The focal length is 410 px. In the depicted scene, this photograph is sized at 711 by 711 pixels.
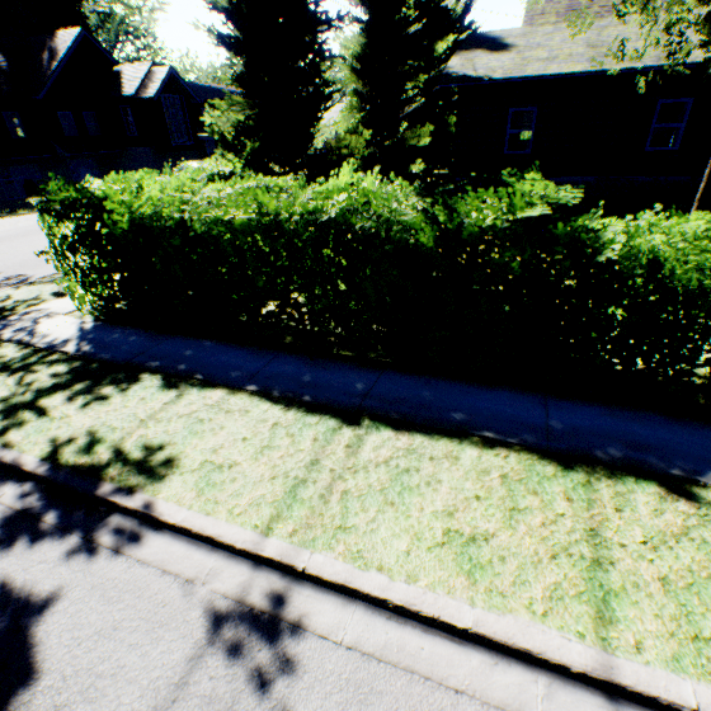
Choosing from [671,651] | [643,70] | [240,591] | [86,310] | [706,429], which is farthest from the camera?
[643,70]

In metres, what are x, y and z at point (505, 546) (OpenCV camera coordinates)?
(1.27, 1.62, 3.37)

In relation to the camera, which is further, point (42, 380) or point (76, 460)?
point (42, 380)

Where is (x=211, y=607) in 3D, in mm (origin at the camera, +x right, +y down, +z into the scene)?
(-1138, 2001, 3176)

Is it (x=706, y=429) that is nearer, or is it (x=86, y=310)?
(x=706, y=429)

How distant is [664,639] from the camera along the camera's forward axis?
8.85 feet

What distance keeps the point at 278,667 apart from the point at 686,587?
308 centimetres

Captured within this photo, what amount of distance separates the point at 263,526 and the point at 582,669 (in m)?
2.62

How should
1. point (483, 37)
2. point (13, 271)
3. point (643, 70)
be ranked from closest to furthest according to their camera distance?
point (13, 271) < point (643, 70) < point (483, 37)

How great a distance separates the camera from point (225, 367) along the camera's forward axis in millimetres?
6289

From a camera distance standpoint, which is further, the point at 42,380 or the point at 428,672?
the point at 42,380

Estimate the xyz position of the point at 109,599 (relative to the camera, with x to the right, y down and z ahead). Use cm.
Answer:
(-199, 199, 327)

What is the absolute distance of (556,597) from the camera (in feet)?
9.78

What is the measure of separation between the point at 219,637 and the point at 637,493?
12.7 ft

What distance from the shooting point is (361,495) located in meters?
3.93

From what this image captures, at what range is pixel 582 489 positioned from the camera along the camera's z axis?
3857mm

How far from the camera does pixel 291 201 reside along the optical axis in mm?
5682

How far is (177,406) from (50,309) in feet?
18.7

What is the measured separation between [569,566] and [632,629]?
1.72 feet

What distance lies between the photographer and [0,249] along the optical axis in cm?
1455

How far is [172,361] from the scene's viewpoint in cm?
655

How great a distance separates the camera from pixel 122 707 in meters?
2.63

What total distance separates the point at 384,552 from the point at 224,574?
1.37 metres
